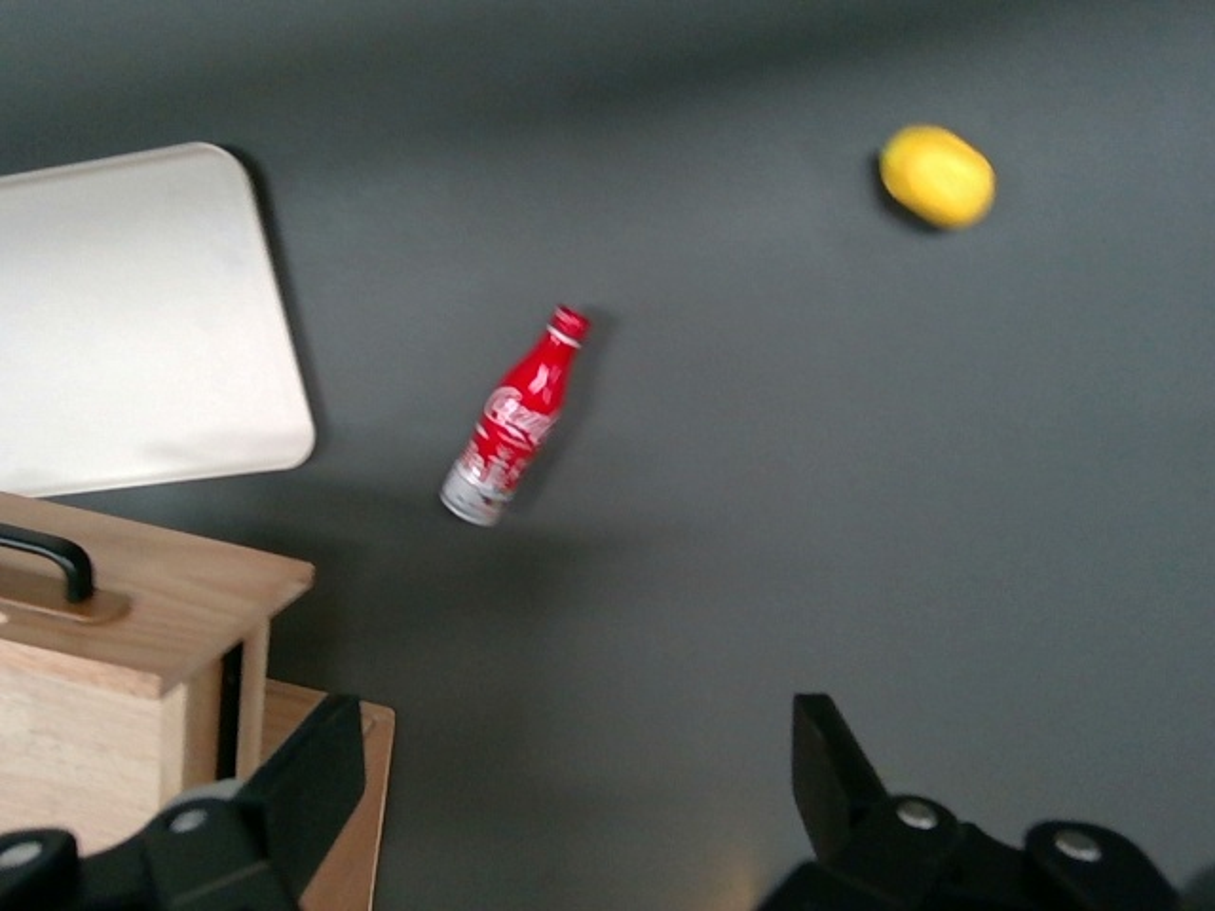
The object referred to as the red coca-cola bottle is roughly 18.9 centimetres long.
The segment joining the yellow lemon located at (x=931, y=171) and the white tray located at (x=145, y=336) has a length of 62.0 centimetres.
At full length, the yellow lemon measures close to 8.5 centimetres.
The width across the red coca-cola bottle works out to 5.1 centimetres.
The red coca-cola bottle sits 54.9 centimetres from the camera.
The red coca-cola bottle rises 3.9 centimetres from the table.
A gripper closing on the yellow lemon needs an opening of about 5.6 centimetres.
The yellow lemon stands 2.5 centimetres high.
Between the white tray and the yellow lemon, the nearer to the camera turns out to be the yellow lemon.
